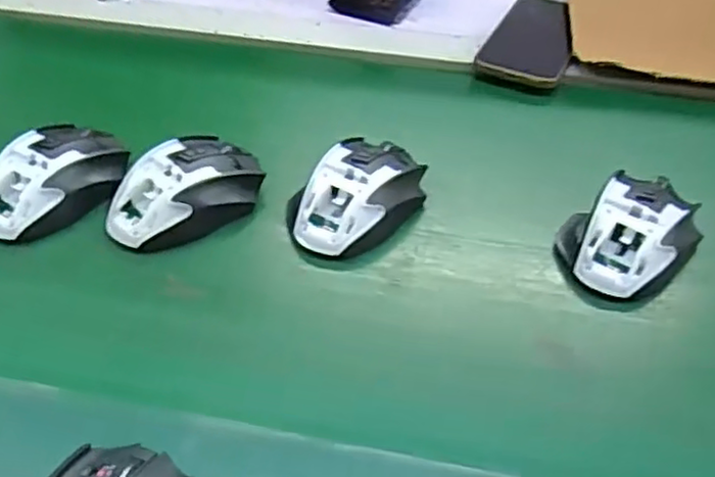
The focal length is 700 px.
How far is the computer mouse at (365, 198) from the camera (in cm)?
48.9
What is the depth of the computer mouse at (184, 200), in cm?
48.9
